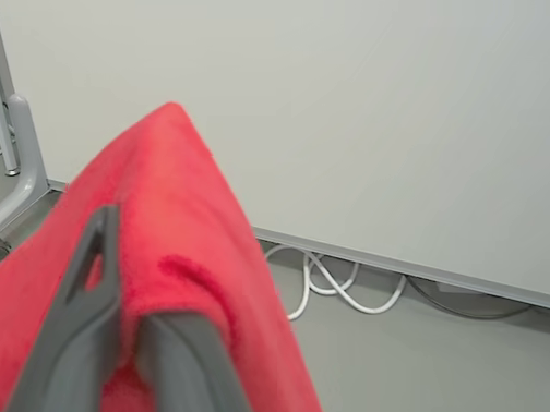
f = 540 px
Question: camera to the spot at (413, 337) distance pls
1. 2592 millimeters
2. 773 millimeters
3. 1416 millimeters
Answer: 2.

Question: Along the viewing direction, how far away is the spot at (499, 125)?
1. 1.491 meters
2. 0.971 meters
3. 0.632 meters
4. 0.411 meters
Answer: 3.

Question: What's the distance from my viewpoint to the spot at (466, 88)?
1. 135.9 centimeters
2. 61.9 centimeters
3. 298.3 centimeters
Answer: 2.

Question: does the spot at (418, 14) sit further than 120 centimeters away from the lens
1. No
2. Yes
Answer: 1.

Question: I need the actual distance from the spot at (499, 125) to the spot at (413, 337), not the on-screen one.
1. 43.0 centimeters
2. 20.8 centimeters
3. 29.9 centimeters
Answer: 3.

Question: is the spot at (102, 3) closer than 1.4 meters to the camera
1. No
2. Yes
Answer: 2.

